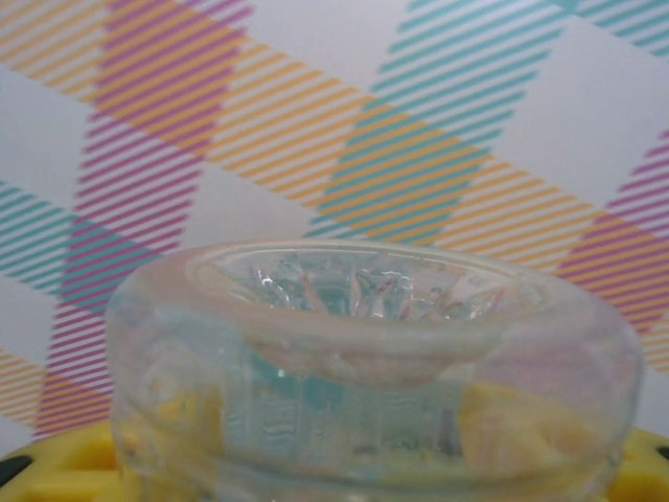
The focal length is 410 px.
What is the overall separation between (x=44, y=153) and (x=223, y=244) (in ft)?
0.49

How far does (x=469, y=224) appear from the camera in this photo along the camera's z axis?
0.29m

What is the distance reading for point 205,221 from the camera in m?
0.31

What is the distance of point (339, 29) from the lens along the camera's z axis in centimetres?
25.1

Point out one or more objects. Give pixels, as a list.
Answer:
- clear bottle (376,314)

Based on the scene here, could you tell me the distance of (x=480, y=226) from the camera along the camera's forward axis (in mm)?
288

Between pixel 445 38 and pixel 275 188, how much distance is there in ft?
0.48

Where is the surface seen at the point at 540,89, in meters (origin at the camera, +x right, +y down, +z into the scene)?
(0.130, -0.100, 0.251)

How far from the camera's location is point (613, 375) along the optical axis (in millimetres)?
299

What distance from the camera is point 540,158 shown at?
10.47 inches

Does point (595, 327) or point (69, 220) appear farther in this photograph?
point (69, 220)

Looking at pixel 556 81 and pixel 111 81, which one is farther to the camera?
pixel 111 81

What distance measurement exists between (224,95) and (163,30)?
0.178 feet

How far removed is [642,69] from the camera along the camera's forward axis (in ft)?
0.79

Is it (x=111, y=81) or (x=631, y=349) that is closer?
(x=111, y=81)

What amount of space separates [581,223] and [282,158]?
0.21 metres

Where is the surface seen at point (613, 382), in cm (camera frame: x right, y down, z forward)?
(20.7, 9.5, 29.8)

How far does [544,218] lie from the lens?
28.1cm
